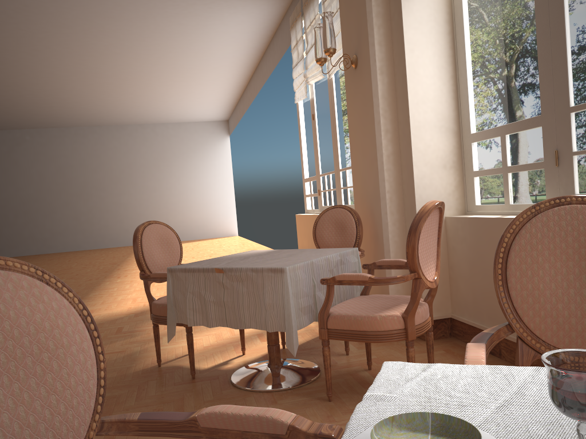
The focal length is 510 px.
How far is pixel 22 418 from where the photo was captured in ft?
2.40

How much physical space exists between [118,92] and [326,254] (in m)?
11.1

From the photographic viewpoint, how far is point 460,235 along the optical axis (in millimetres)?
3146

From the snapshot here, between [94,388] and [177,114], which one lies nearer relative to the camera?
[94,388]

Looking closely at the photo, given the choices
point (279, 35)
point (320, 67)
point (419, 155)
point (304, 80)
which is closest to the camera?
point (419, 155)

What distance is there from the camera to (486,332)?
126 centimetres

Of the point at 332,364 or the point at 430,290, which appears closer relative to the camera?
the point at 430,290

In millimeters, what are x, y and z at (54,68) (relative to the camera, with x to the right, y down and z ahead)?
(-4700, -3099, 9983)

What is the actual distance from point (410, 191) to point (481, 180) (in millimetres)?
440

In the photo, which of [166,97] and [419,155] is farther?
[166,97]

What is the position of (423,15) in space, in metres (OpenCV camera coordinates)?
(0.83, -1.35, 3.25)

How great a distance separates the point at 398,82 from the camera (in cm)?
335

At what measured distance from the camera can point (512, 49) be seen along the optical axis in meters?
2.77

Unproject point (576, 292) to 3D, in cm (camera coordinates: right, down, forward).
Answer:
(68, 16, 122)

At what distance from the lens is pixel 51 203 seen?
53.5 ft

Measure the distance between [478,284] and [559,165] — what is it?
854mm

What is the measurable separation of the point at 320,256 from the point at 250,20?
21.9 ft

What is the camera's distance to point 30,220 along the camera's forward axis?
16161 mm

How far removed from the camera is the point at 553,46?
246cm

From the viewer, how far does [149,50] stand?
9350 mm

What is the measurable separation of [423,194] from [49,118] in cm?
1423

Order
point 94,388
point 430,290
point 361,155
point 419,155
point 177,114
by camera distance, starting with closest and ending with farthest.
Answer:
point 94,388, point 430,290, point 419,155, point 361,155, point 177,114

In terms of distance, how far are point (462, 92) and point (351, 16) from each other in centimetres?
103
